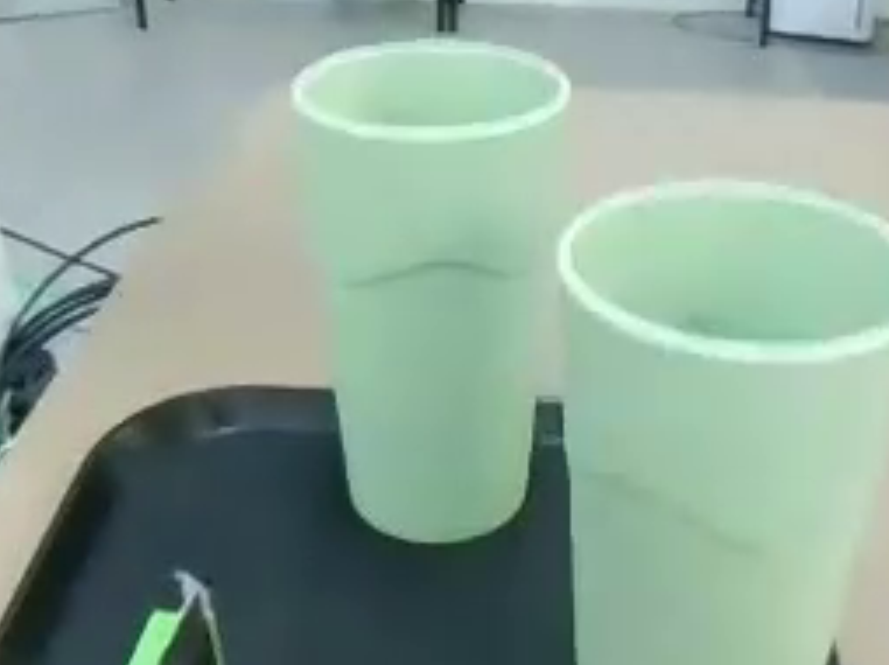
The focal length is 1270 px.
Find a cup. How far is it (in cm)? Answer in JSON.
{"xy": [677, 369], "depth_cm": 25.5}
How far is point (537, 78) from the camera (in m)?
0.410
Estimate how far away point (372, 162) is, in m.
0.359
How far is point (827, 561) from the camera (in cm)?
28.9
